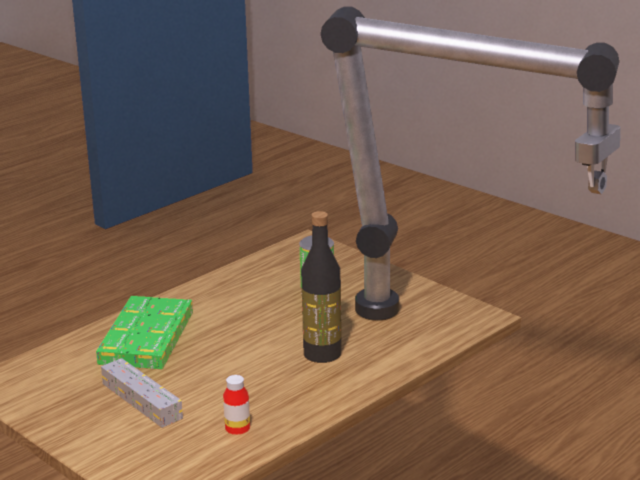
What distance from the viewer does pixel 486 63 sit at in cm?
245.1

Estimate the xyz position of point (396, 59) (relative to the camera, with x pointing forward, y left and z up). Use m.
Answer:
(5.411, -0.314, 0.741)

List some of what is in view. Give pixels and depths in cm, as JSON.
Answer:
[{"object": "bottle", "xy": [236, 406], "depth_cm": 232.8}]

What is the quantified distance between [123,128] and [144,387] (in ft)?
8.806

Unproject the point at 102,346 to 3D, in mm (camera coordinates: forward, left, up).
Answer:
(2584, 427, -209)

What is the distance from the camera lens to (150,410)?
239.2cm

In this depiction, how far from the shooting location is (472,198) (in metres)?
5.277

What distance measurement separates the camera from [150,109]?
505.3 centimetres

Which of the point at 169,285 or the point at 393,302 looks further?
the point at 169,285

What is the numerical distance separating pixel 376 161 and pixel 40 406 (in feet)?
2.625

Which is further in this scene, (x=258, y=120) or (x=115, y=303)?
(x=258, y=120)

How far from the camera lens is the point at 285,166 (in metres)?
5.619

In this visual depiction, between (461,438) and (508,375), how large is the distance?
1.251ft

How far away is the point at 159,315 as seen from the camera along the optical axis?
269.4cm

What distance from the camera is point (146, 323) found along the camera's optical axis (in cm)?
266.5

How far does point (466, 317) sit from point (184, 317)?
582 millimetres

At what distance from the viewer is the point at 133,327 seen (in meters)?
2.651

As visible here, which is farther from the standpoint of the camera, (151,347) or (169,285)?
(169,285)
